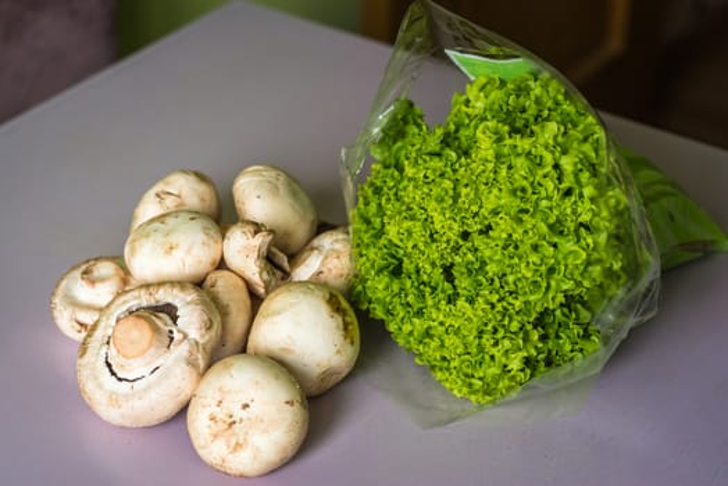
3D dist the green lettuce near 493,235 to the pile of white mushroom near 216,318: 0.152 meters
lens-to-mushroom stem near 141,335 distance: 0.856 meters
range to the white mushroom near 147,353: 0.859 meters
the green lettuce near 493,235 observed depth: 0.852 meters
viewer distance to the pile of white mushroom near 216,318: 0.879 meters
